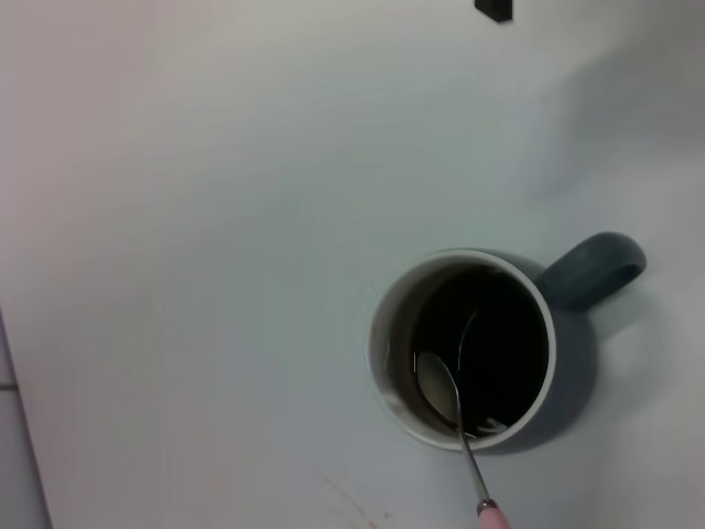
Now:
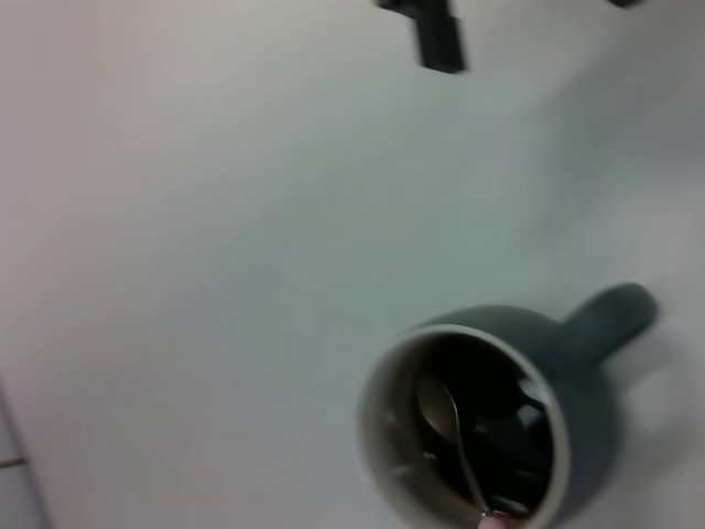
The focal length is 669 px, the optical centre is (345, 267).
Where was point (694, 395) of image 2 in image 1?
[664, 347]
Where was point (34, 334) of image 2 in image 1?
[44, 265]
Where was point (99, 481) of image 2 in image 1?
[93, 407]
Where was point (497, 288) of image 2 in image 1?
[498, 245]
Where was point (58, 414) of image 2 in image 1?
[59, 343]
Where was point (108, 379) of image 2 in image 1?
[114, 312]
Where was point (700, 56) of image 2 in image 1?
out of view
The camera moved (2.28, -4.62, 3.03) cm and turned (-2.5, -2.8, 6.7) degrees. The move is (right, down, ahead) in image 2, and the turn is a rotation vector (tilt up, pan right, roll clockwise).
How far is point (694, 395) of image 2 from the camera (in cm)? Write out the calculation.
Same point in image 1: (664, 347)
Lens distortion: small
With the camera's turn undone = (664, 347) rotated by (2.5, 2.8, -6.7) degrees = (710, 279)
Disparity in y = 279 − 395 = -116 px
Pixels from centre = 279 − 267 = 12 px
Depth = (focal length × move down − pixels from centre × move ahead) ÷ disparity = (669 × (-4.62) − 12 × 3.03) ÷ (-116) = (-3090.78 − 36.36) ÷ (-116) = -3127.14 ÷ (-116) = 27.0 cm
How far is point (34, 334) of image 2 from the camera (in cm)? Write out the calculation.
Same point in image 1: (44, 265)
Lens distortion: small
With the camera's turn undone = (44, 265) rotated by (2.5, 2.8, -6.7) degrees = (83, 269)
Disparity in y = 269 − 334 = -65 px
Pixels from centre = 269 − 267 = 2 px
Depth = (focal length × move down − pixels from centre × move ahead) ÷ disparity = (669 × (-4.62) − 2 × 3.03) ÷ (-65) = (-3090.78 − 6.06) ÷ (-65) = -3096.84 ÷ (-65) = 47.6 cm
